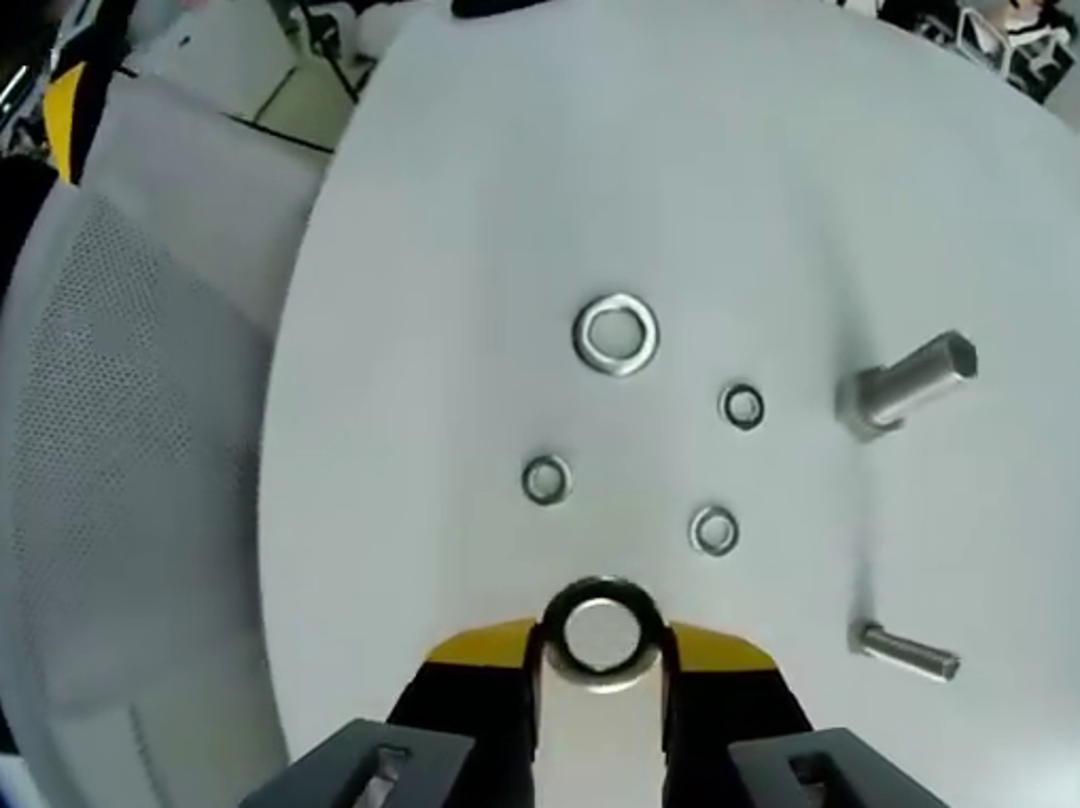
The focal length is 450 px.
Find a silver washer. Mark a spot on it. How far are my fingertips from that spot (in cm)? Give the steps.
Where the fingertips would meet: at (598, 638), depth ≈ 12.5 cm
Silver washer: at (618, 304), depth ≈ 18.0 cm
Ahead = object depth - fingertip depth = 18.0 - 12.5 = 5.5 cm
Right of the fingertips ≈ 0.9 cm
Down from the fingertips ≈ -11.4 cm
Straight-line distance = √(ahead² + right² + down²) = √(5.5² + 0.9² + (-11.4)²) = 12.7 cm
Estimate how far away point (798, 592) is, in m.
0.153
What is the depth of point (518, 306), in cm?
18.2
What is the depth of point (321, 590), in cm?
16.0
